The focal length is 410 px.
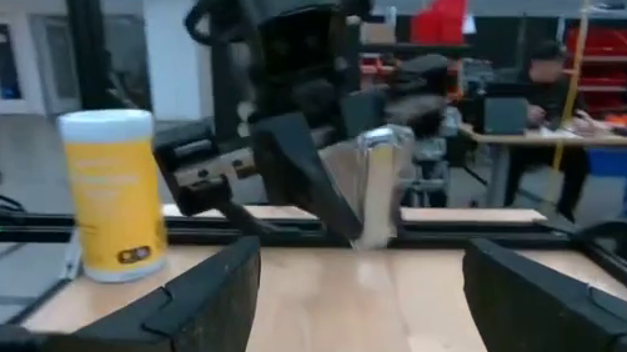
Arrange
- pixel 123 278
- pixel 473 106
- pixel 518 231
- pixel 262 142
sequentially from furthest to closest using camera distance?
pixel 473 106, pixel 518 231, pixel 123 278, pixel 262 142

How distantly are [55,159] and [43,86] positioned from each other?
1690mm

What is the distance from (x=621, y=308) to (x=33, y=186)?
3956mm

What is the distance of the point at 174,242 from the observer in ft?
2.076

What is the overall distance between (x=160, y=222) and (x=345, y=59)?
1.317 ft

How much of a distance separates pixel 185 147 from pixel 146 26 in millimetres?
5632

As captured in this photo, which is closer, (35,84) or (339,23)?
(339,23)

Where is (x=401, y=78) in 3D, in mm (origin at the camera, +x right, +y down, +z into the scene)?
(54, -60, 248)

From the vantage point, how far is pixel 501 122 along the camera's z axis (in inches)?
80.79

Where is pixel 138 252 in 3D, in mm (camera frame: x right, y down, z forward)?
(-228, 100, 523)

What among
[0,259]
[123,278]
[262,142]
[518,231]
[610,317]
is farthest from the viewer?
[0,259]

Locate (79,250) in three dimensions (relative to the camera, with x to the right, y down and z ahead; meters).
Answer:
(-0.319, 0.101, 0.548)

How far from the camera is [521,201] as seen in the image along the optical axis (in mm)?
2601

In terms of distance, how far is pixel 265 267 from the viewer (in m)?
0.563

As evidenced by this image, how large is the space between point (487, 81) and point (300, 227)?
180.6 cm

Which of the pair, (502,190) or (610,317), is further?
(502,190)

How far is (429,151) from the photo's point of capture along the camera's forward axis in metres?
2.189

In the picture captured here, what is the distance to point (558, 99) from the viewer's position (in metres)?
2.258

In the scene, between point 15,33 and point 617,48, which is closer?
point 617,48

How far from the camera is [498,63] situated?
469.2 centimetres

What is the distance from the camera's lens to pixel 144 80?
5.303 m

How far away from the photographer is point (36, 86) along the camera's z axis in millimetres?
5080

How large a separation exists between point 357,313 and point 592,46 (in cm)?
504.8
